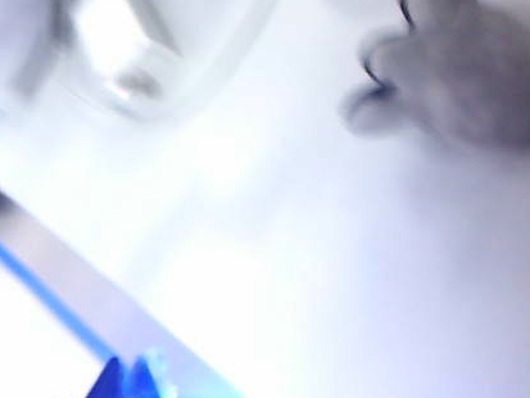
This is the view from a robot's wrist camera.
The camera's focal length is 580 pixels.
find the forward offset of the octopus at pixel 467,72 from the fingertips along the tool axis Approximately 5 in.
